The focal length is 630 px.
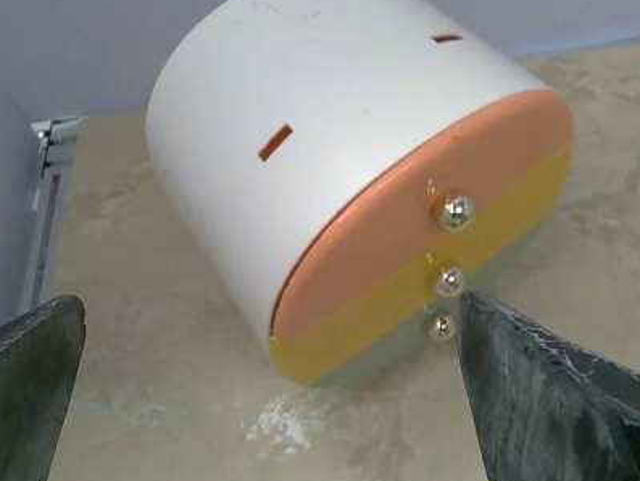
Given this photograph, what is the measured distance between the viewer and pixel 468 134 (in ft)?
1.00

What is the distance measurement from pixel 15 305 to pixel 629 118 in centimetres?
61.4

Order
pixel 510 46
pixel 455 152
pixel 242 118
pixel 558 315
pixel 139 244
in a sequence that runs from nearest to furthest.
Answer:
pixel 455 152
pixel 242 118
pixel 558 315
pixel 139 244
pixel 510 46

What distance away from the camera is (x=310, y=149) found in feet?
1.02

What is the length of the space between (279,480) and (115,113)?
1.383 feet

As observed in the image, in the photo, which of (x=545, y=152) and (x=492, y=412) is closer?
(x=492, y=412)

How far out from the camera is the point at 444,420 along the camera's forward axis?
48.2 centimetres

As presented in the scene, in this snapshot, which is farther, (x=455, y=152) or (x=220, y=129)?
(x=220, y=129)

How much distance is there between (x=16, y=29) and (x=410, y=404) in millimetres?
495

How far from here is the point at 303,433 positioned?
19.26 inches

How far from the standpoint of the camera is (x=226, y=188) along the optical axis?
0.34 metres

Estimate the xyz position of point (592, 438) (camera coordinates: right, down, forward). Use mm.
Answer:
(35, 26, 83)

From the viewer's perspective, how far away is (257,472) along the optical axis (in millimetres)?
479

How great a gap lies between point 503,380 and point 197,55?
30.0 cm

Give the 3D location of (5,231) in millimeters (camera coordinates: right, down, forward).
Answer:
(-310, -9, 608)

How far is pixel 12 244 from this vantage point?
620mm

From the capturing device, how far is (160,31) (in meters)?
0.60

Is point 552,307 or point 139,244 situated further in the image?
point 139,244

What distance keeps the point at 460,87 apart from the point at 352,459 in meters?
0.29

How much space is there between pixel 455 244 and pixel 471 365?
0.25m

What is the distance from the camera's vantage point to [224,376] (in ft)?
1.70

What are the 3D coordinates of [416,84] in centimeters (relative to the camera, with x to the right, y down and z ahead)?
(4.9, -7.9, 31.5)

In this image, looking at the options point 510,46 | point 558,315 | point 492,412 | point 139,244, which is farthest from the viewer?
point 510,46
